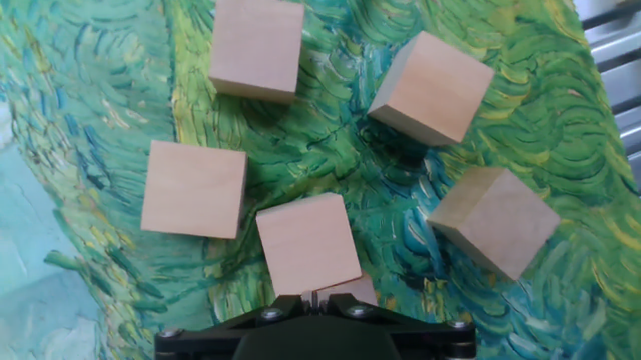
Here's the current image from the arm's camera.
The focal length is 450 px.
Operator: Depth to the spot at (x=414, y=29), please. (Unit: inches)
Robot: The depth is 14.6 in.
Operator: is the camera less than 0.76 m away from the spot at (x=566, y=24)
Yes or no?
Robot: yes
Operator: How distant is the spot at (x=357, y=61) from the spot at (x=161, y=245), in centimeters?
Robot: That's roughly 21.1 cm.
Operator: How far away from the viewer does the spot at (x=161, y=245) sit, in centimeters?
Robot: I'd say 34.6 cm.
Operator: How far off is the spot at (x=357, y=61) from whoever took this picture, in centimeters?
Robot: Its depth is about 36.6 cm.
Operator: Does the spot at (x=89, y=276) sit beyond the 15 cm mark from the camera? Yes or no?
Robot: yes
